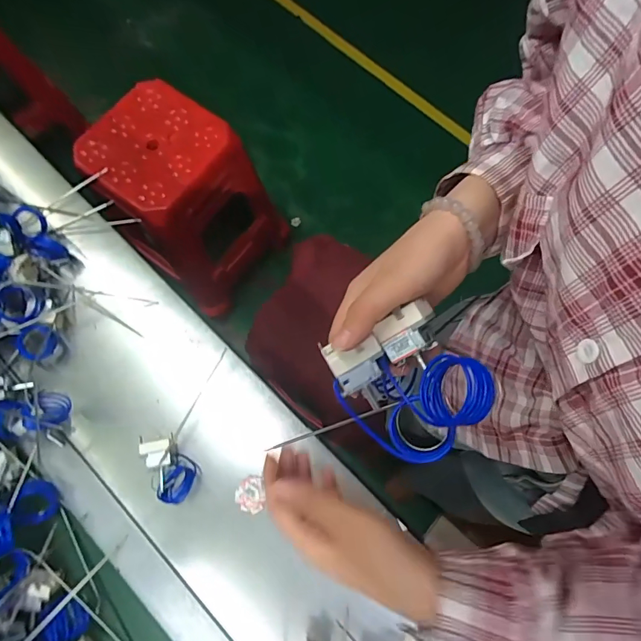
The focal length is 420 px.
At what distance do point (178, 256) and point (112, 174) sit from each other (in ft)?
0.85

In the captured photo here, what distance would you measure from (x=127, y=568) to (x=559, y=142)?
590 mm

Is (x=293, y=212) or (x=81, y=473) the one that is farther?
(x=293, y=212)

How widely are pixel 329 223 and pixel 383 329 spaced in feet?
3.88

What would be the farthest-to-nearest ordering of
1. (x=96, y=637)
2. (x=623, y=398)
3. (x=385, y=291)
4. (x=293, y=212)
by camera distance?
(x=293, y=212) > (x=96, y=637) > (x=385, y=291) > (x=623, y=398)

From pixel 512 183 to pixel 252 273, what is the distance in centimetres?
101.6

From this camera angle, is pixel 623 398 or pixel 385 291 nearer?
pixel 623 398

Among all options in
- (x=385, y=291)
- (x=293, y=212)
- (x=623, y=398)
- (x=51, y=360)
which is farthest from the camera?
(x=293, y=212)

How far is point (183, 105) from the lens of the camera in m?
0.92

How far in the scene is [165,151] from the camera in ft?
2.94

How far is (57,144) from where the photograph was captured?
4.026ft

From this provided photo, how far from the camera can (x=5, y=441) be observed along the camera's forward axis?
0.51 meters

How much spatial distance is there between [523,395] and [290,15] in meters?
2.04

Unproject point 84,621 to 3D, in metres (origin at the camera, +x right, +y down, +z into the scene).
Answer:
(-0.272, 0.347, 0.485)

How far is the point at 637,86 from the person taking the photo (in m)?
0.17

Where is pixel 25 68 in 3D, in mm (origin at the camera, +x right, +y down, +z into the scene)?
(-897, -765, 1278)

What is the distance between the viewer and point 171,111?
921mm

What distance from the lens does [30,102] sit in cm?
133.9

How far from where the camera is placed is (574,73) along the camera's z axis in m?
0.21

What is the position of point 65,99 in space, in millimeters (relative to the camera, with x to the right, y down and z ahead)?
(-838, -727, 1382)

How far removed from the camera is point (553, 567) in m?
0.26

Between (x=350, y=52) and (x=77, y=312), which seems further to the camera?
(x=350, y=52)
